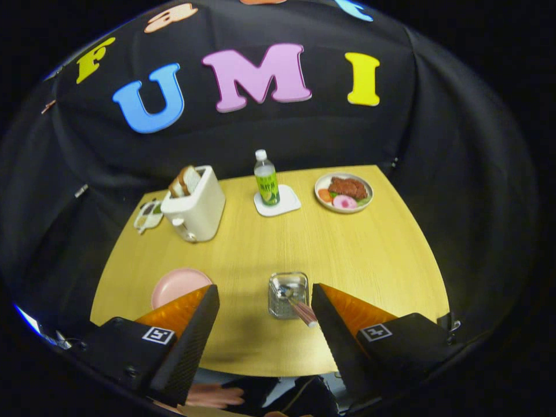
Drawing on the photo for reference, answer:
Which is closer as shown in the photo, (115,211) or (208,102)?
(208,102)

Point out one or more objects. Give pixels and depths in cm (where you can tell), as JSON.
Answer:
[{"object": "toaster", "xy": [194, 205], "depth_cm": 45.5}, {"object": "pink plate", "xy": [176, 285], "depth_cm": 42.2}, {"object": "table", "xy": [250, 249], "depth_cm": 51.1}, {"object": "food plate", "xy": [343, 192], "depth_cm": 58.2}, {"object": "wire cutlery holder", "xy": [288, 294]}, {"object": "bottle", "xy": [266, 178], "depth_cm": 51.7}]

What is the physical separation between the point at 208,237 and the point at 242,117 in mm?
494

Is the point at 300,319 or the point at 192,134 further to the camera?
the point at 192,134

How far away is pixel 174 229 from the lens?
23.82 inches

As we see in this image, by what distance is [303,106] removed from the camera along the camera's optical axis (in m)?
0.588

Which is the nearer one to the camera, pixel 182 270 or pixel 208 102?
pixel 182 270

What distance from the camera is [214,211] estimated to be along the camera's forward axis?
56.2cm

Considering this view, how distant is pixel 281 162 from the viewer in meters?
0.777

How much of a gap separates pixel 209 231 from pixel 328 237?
34.1 centimetres

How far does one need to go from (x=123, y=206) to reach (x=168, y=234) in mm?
585

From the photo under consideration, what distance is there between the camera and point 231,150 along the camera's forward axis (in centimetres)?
71.7

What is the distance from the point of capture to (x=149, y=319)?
71mm

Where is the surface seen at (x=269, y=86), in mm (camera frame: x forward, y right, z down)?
(518, -22, -481)

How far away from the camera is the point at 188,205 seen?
17.75 inches

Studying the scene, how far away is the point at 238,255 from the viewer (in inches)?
19.70

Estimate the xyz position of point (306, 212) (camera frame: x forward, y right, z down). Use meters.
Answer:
(0.586, 0.088, 0.013)

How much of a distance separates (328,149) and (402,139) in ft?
1.240
